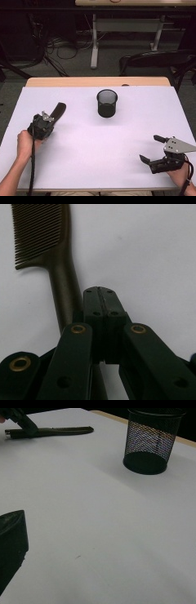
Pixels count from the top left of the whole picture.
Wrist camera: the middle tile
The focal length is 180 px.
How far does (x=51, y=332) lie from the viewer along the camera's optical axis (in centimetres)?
12.3

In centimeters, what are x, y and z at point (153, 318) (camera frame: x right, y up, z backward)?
(3.6, -1.0, -11.9)

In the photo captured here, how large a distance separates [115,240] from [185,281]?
0.189 feet

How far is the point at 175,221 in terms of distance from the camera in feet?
0.442

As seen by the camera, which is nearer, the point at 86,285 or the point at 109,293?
the point at 109,293

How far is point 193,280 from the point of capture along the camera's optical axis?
12.3 centimetres

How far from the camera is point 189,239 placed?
0.427ft

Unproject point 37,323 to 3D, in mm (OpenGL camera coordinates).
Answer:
(-44, -16, -125)

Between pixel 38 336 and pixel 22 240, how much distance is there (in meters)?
0.080

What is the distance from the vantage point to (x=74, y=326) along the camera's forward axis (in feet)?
0.243

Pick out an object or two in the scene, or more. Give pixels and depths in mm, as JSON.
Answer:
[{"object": "comb", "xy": [52, 253], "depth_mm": 128}]

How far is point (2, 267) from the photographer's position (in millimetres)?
140

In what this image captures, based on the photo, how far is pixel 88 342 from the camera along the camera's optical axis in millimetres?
65

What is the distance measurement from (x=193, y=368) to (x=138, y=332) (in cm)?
2.2

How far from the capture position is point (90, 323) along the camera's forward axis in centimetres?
8.1

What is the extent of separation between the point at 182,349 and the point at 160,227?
88 millimetres

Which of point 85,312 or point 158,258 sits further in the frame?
point 158,258

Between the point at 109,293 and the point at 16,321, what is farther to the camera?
the point at 16,321
